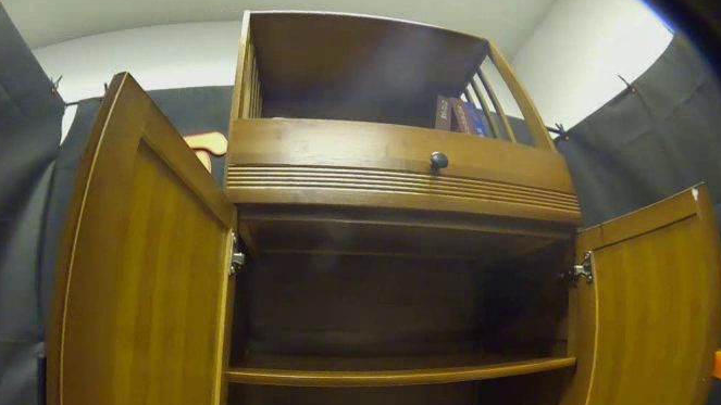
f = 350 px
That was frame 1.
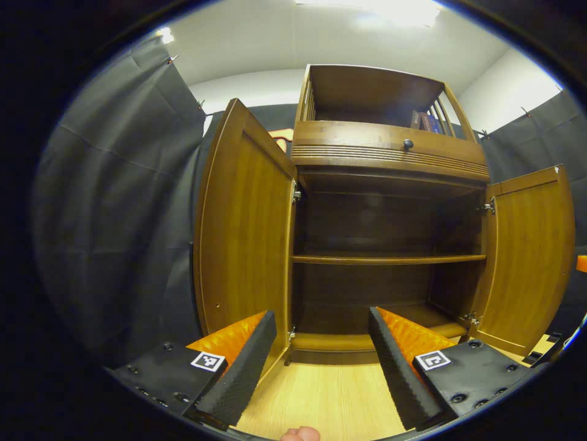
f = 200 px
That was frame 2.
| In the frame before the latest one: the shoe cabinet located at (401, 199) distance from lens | 452 mm |
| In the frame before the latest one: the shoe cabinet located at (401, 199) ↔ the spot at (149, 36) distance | 2418 mm |
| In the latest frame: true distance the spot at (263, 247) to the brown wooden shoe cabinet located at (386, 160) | 347 mm |
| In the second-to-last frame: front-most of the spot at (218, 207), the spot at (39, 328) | the spot at (218, 207) |
